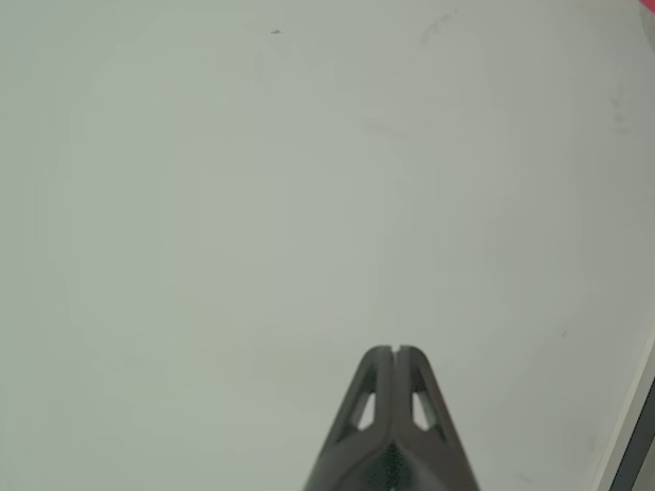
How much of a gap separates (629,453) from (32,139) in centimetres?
92.7

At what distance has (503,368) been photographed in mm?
711

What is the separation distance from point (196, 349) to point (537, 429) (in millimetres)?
522

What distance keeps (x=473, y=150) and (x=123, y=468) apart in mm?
697

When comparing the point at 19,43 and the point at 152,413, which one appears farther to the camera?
the point at 152,413

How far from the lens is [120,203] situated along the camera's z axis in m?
0.664

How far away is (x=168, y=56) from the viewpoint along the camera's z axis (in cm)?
60.4

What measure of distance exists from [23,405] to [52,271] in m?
0.228

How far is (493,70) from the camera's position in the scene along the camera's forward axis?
22.93 inches

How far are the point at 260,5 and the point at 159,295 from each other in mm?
363

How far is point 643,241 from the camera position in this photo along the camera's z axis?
0.633m

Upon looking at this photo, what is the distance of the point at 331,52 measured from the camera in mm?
591

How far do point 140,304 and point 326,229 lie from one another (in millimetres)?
265

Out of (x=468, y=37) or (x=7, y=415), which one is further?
(x=7, y=415)

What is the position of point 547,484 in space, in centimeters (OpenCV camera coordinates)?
(36.5, 39.6, 78.2)

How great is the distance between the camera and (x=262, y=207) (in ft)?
2.147

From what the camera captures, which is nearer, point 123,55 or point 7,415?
point 123,55

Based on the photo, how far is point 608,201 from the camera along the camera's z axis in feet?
2.033

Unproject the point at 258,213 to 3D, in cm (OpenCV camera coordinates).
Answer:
(-8.2, -3.7, 65.8)

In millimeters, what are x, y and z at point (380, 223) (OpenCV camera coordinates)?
(65, -27, 650)

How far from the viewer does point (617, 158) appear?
1.974 ft
